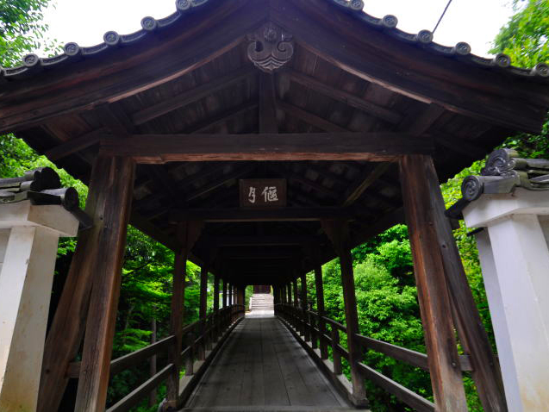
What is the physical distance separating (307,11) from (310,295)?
1910cm

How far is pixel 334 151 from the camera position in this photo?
118 inches

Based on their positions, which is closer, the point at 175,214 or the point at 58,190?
the point at 58,190

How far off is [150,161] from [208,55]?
1.16 m

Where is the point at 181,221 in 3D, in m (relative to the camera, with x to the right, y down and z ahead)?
(-1.65, 0.26, 5.09)

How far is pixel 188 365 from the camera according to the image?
5.45 metres

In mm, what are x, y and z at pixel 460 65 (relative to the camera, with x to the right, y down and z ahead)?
(1521, -1159, 2523)

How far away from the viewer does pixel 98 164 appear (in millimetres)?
2715

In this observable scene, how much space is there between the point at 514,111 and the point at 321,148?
158 centimetres

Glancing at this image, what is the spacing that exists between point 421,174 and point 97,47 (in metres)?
3.01

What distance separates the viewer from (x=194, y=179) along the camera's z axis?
4.52 meters

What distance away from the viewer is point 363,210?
209 inches

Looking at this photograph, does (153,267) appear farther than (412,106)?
Yes

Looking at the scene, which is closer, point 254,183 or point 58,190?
point 58,190

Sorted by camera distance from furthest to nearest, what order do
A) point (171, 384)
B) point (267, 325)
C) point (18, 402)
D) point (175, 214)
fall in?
1. point (267, 325)
2. point (175, 214)
3. point (171, 384)
4. point (18, 402)

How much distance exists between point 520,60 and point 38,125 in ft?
20.0

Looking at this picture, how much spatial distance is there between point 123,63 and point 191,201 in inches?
122

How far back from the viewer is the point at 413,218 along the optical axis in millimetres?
2833

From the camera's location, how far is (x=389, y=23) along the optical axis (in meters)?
2.38

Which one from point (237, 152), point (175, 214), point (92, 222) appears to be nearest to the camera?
point (92, 222)

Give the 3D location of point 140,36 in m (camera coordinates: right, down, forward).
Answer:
(-1.04, -1.31, 2.21)

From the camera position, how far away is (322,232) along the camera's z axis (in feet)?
23.3

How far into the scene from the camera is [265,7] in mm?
2464
